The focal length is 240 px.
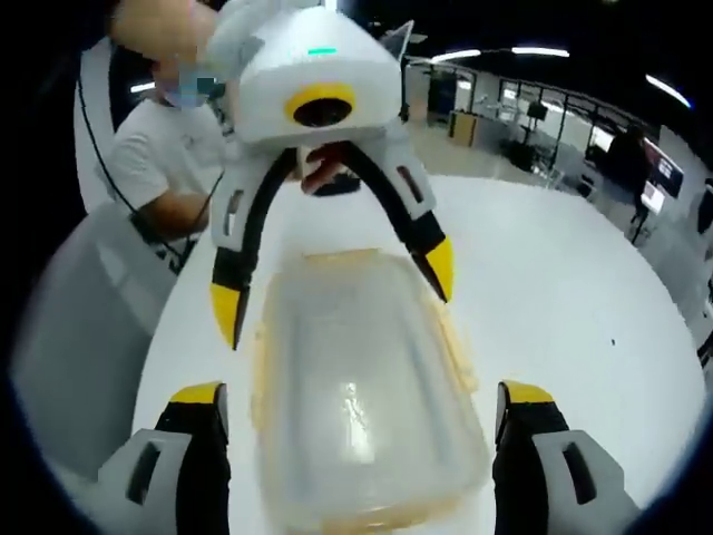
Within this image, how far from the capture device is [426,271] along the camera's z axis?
0.506 ft

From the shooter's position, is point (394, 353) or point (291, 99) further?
point (394, 353)

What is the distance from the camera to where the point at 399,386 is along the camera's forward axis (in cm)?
17.6

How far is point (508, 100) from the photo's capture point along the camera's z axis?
279.4 centimetres

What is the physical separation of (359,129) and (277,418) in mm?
206

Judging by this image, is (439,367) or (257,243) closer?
(257,243)

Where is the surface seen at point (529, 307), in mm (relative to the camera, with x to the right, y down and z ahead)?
(204, 39, 230)

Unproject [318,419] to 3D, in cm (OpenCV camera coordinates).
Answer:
(-3.3, 11.2, 15.6)

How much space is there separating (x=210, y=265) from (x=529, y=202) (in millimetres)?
675

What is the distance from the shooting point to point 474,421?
0.148m

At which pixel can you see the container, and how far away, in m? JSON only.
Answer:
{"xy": [357, 379], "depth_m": 0.182}

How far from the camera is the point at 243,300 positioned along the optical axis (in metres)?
0.135

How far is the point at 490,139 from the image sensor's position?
326.3 centimetres

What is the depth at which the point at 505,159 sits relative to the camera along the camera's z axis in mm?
3339

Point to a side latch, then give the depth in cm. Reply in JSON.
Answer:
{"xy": [455, 340], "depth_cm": 20.6}

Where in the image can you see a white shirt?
(156, 156)

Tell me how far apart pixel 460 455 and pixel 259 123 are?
0.776 feet

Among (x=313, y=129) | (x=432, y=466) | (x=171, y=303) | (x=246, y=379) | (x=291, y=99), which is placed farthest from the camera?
(x=171, y=303)

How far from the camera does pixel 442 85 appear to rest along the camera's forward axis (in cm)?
326.7

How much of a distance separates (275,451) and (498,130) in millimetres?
4755
